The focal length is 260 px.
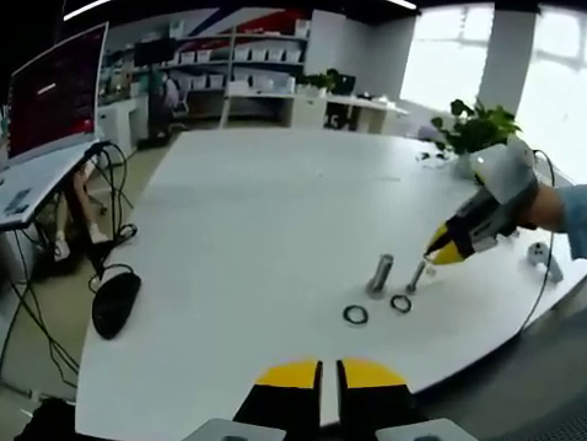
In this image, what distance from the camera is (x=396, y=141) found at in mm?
1259

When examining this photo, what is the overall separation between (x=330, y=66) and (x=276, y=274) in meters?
5.441

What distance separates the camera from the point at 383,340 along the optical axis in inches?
11.63

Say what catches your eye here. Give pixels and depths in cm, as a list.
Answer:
- potted plant [474, 135]: 82.4 cm
- thin threaded stud [415, 277]: 36.2 cm
- black mouse [116, 301]: 29.1 cm

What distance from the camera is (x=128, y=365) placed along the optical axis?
23.7cm

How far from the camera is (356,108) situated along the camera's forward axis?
3147 millimetres

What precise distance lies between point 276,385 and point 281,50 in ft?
18.010

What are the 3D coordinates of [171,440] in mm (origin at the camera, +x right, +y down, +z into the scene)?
(-137, 217, 173)

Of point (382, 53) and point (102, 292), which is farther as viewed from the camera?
point (382, 53)

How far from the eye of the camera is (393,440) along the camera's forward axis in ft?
0.154

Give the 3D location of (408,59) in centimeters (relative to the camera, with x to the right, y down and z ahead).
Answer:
(185.3, -283.8, 354.9)

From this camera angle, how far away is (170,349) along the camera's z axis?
0.880 feet

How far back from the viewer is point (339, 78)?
308.1 cm

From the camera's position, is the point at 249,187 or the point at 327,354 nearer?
the point at 327,354

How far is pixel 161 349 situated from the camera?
26.6 cm

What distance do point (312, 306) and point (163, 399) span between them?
232 mm

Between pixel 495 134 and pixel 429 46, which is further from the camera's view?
pixel 429 46

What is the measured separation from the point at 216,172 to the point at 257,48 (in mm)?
4915
